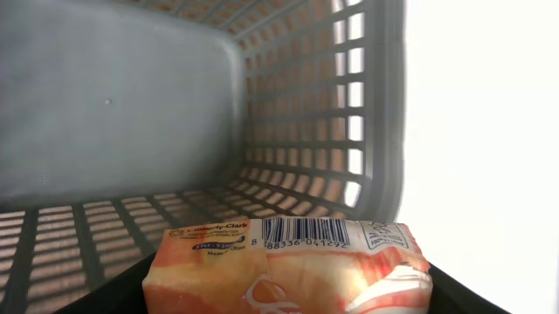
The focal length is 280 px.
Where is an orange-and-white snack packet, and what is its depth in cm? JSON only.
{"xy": [276, 265], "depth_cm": 7.0}
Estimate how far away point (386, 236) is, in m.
0.078
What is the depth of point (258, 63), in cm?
41.3
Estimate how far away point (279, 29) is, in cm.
36.6
